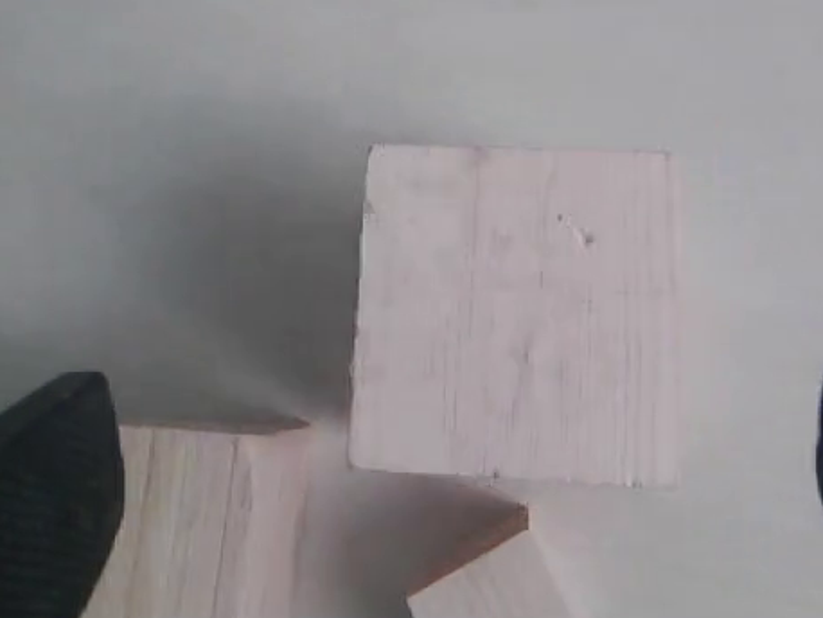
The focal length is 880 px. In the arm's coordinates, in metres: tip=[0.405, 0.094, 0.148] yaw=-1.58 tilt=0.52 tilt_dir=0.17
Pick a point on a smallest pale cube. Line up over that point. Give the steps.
Smallest pale cube: at (502, 600)
Where the gripper would land: (488, 382)
Error right in the picture ≈ 0.003 m
Error up in the picture ≈ -0.061 m
Picture right, in the arm's axes = (cos(yaw), sin(yaw)) = (cos(-1.58), sin(-1.58)) = (-0.009, -1.000)
Picture up, in the arm's axes = (-sin(yaw), cos(yaw)) = (1.000, -0.009)
Move = error right · picture right + error up · picture up = 0.003 · (-0.009, -1.000) + (-0.061) · (1.000, -0.009) = (-0.061, -0.002) m
Target = tip + move = (0.405, 0.094) + (-0.061, -0.002) = (0.344, 0.092) m
Length of the move = √((-0.061)² + (-0.002)²) = 0.061 m
Lined up already (within 0.02 m)? 0.061 ≥ 0.02, so no
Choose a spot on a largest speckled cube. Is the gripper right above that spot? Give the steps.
Largest speckled cube: at (514, 313)
Where the gripper would land: (488, 382)
Error right in the picture ≈ 0.006 m
Error up in the picture ≈ 0.016 m
Picture right, in the arm's axes = (cos(yaw), sin(yaw)) = (cos(-1.58), sin(-1.58)) = (-0.009, -1.000)
Picture up, in the arm's axes = (-sin(yaw), cos(yaw)) = (1.000, -0.009)
Move = error right · picture right + error up · picture up = 0.006 · (-0.009, -1.000) + 0.016 · (1.000, -0.009) = (0.016, -0.006) m
Target = tip + move = (0.405, 0.094) + (0.016, -0.006) = (0.421, 0.088) m
Length of the move = √(0.016² + (-0.006)²) = 0.017 m
Lined up (within 0.02 m)? 0.017 < 0.02, so yes
